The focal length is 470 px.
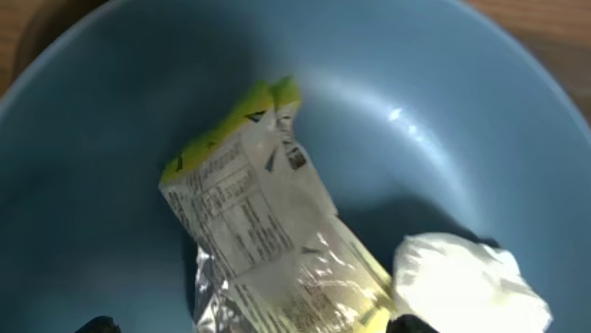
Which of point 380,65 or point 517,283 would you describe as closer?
point 517,283

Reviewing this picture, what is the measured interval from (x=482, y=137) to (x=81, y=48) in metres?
0.14

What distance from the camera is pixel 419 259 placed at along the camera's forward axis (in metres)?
0.14

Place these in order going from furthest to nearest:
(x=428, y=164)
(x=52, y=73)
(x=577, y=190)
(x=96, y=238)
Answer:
(x=428, y=164) → (x=577, y=190) → (x=96, y=238) → (x=52, y=73)

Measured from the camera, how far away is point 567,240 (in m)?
0.17

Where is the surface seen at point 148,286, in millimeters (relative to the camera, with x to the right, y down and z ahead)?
(-48, 39, 146)

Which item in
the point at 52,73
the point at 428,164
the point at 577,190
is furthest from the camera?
the point at 428,164

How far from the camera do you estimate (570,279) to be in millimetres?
168

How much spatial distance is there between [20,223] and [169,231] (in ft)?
0.16

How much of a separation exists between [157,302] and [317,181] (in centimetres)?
6.7

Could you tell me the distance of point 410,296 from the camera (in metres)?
0.14

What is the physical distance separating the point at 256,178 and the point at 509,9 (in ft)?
0.59

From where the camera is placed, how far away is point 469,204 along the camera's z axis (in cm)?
18.9

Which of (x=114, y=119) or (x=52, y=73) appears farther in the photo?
(x=114, y=119)

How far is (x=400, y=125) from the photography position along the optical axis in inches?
7.47

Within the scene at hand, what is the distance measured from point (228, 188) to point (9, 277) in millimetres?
63

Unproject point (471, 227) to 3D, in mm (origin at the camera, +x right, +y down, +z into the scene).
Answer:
(68, 24, 188)

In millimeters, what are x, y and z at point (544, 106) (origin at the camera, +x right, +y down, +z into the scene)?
(87, -21, 173)

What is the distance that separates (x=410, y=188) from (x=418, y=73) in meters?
0.04

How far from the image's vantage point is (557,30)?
0.817ft

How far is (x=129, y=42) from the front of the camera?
5.26 inches

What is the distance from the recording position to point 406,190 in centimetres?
18.9
